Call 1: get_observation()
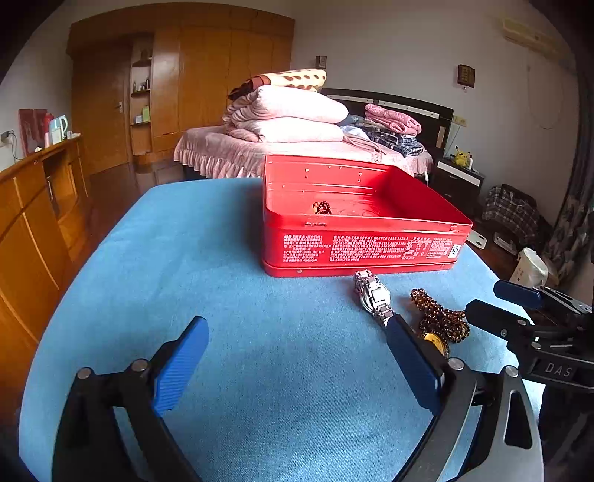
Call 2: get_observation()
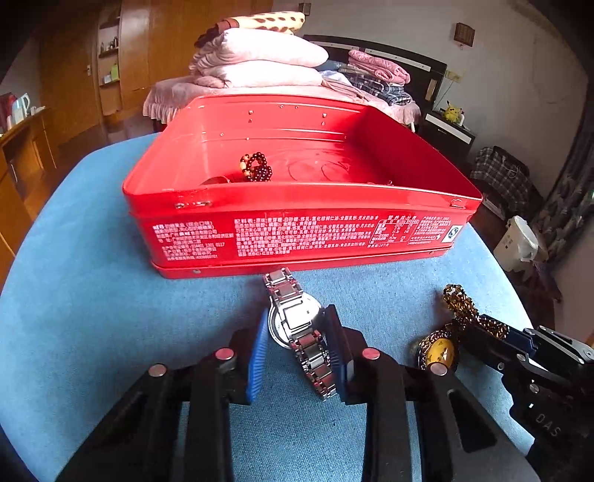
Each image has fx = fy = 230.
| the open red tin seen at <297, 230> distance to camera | 12.1 centimetres. |
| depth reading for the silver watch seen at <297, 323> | 11.0 centimetres. |
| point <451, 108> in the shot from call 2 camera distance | 130.7 centimetres. |
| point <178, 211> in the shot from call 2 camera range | 9.5 centimetres. |
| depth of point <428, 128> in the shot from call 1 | 187.0 centimetres. |
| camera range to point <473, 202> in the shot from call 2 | 12.8 centimetres. |
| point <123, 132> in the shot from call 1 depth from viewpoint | 229.7 centimetres. |
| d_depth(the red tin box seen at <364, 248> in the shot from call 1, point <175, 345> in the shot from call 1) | 13.1 centimetres. |
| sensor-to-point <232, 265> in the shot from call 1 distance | 22.7 centimetres. |
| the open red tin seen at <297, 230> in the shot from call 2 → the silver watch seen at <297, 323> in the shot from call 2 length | 4.8 centimetres. |
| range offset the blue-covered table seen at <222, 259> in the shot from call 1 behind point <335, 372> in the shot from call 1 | 9.0 centimetres. |
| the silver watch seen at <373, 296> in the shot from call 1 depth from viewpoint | 18.7 centimetres. |
